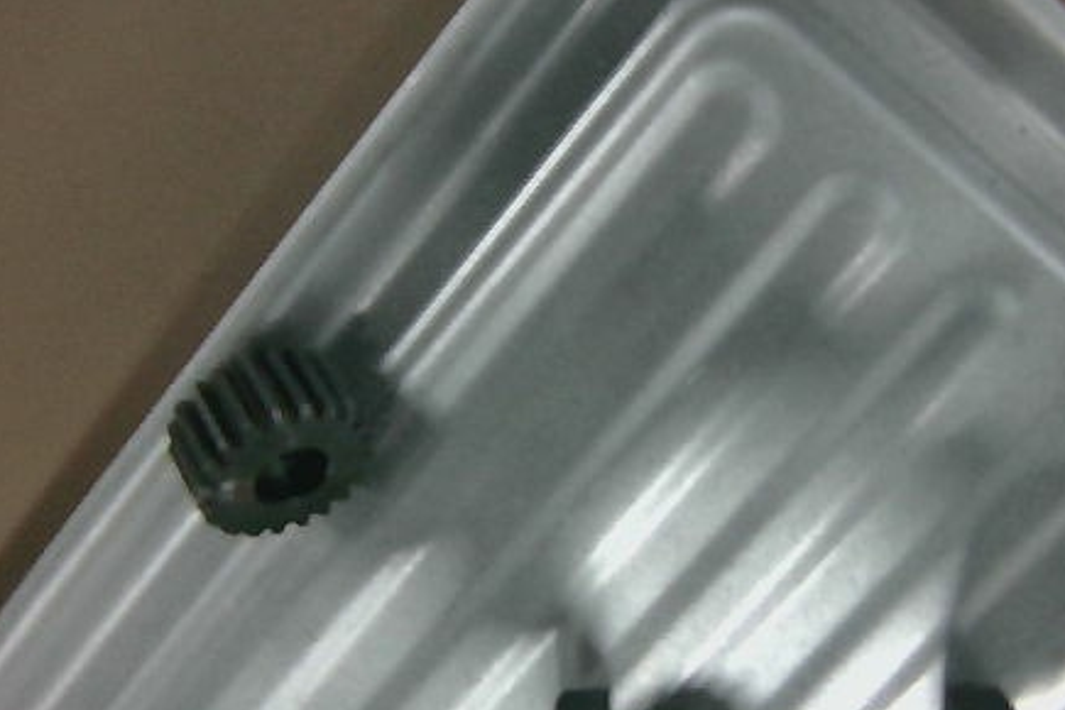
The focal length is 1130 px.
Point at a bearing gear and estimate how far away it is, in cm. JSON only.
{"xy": [268, 444], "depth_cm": 12.8}
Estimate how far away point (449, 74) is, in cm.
12.9
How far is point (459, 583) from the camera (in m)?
0.15
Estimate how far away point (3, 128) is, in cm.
14.4
